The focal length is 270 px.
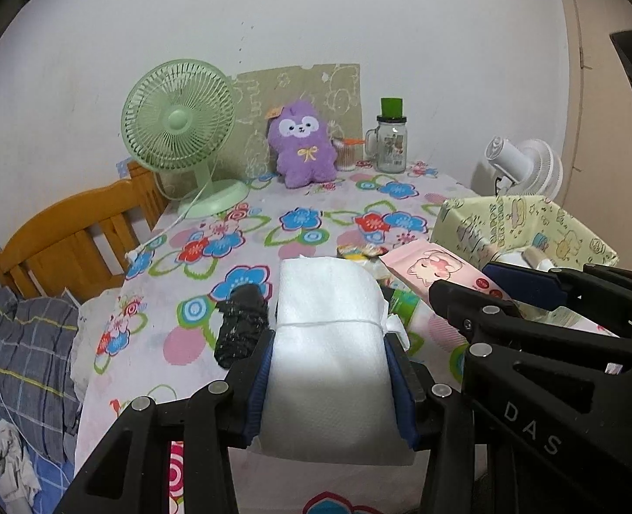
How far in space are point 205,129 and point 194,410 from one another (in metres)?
0.46

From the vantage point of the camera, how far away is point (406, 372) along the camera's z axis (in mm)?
80

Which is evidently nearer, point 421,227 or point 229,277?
point 229,277

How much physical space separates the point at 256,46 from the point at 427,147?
1.879 ft

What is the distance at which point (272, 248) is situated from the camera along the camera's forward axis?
39.3 centimetres

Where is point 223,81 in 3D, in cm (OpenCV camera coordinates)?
(-16.4, -30.6, 37.6)

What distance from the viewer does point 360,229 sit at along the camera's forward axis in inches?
16.13

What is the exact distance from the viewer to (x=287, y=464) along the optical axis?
15.7cm

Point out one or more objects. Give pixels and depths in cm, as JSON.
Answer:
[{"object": "white tissue pack", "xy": [331, 347], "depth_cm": 9.6}, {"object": "flowered tablecloth", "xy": [306, 220], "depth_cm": 45.0}]

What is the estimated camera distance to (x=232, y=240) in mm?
427

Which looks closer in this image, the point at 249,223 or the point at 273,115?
the point at 249,223

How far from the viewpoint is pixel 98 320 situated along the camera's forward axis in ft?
1.32

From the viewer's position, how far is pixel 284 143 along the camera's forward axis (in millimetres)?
555

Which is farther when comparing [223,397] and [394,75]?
[394,75]

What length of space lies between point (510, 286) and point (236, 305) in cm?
22.9

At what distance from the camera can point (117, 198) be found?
561 millimetres

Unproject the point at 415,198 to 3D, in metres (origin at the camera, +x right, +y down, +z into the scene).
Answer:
(0.193, -0.116, 0.489)

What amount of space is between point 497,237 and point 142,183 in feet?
2.43
